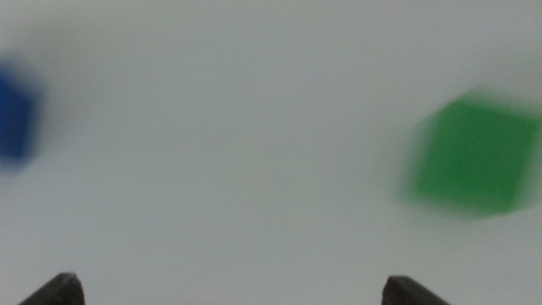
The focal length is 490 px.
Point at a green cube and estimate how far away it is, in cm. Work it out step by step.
Pixel: (483, 138)
Opposite edges: (463, 205), (493, 101)
Span in pixels = sqrt((493 - 463)**2 + (205 - 101)**2) = 108 px
Physical span ~ 5.9 cm
Depth = focal length * physical span / span in pixels = 490 * 5.9 / 108 = 26.8 cm
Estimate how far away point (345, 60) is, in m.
0.311
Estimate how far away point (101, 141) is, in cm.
31.9
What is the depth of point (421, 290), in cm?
10.8
